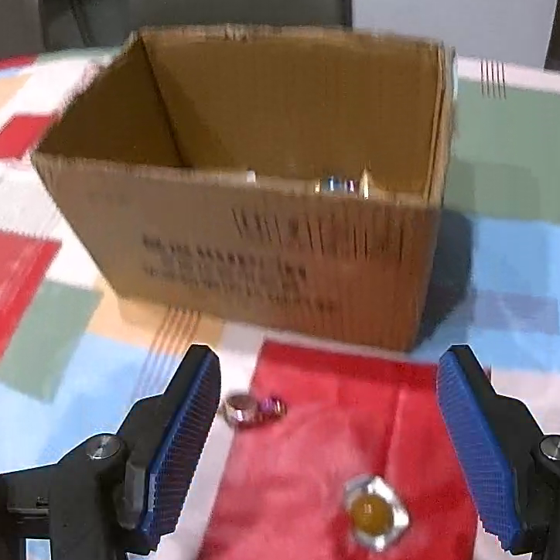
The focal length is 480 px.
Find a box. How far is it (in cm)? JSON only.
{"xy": [264, 249], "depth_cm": 24.3}
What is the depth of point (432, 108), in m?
0.320
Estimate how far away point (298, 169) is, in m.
0.396
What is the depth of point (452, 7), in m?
1.221
